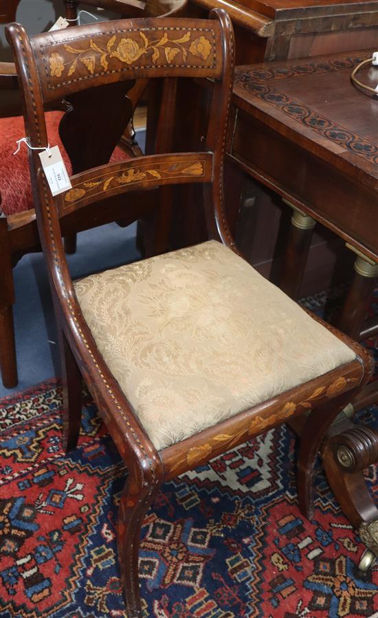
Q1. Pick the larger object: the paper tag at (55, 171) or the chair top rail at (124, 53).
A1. chair top rail

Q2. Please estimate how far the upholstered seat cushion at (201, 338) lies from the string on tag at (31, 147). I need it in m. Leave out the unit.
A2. 0.47

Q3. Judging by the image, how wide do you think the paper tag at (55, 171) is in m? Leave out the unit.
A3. 0.04

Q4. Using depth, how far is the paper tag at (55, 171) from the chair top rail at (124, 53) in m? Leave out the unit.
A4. 0.26

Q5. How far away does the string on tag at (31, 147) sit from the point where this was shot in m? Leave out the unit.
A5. 1.64

